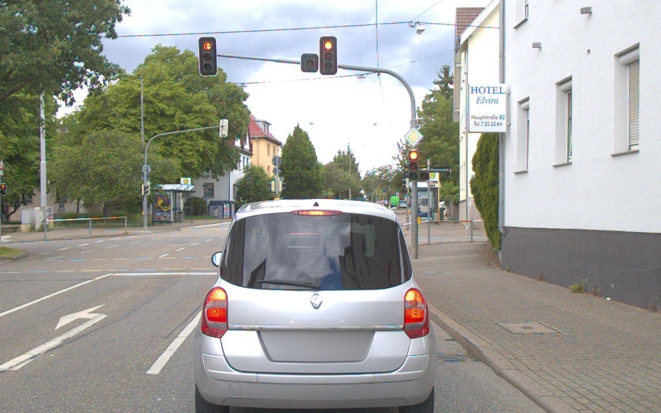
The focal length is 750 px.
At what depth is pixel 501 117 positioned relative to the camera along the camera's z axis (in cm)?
1612

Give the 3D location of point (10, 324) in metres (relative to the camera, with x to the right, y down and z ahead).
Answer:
(-4.26, 1.49, 9.87)

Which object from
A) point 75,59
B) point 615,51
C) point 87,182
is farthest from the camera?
point 87,182

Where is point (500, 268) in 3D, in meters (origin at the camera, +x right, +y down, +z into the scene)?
(3.80, 1.32, 16.75)

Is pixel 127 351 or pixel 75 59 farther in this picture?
pixel 75 59

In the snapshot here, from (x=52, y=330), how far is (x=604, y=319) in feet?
22.7

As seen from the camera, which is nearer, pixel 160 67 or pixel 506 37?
pixel 506 37

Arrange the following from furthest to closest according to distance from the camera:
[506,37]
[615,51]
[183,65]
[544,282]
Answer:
[183,65] > [506,37] > [544,282] > [615,51]

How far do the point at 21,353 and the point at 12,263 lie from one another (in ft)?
49.8

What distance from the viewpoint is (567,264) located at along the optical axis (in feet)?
42.8

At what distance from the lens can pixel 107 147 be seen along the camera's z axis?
50.4m

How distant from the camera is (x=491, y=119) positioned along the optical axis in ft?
52.8

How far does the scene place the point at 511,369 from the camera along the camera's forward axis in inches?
275

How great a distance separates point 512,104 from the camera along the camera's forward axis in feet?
53.1

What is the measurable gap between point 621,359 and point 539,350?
79cm

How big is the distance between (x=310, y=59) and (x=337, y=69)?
0.82m

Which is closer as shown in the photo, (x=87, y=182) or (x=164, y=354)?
(x=164, y=354)

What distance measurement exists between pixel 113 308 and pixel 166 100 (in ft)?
176

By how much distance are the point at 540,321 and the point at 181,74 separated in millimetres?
62720

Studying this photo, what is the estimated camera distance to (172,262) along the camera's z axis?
20598mm

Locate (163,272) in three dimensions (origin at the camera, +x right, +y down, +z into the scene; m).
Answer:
(-3.88, 1.47, 17.29)

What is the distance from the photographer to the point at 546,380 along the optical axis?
21.2ft

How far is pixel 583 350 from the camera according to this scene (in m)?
7.58
